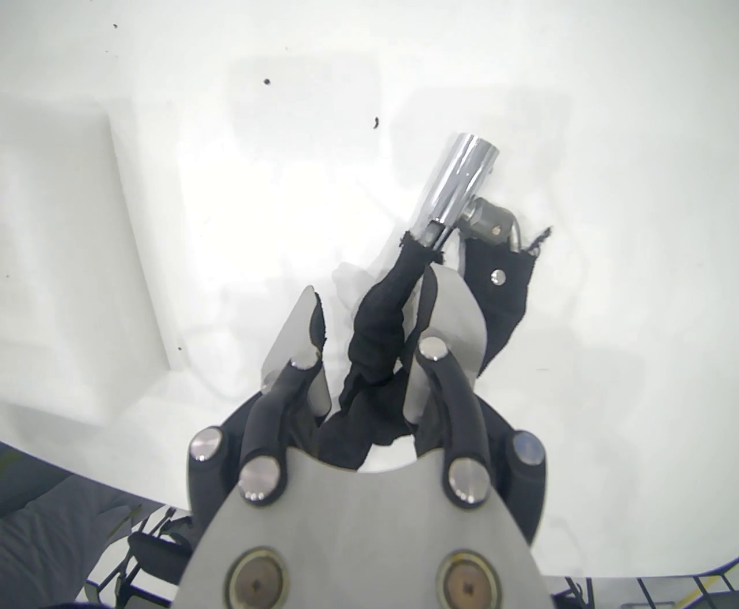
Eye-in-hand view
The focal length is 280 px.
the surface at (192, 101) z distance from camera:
12 cm
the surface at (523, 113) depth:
11 cm
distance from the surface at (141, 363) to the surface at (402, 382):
15 cm
